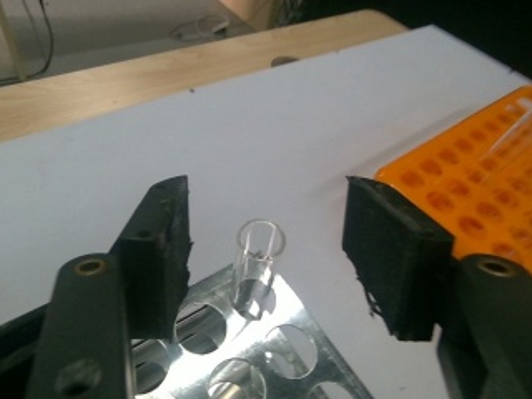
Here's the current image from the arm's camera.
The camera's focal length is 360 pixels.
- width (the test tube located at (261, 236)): 14 millimeters
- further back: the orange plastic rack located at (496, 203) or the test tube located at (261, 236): the orange plastic rack
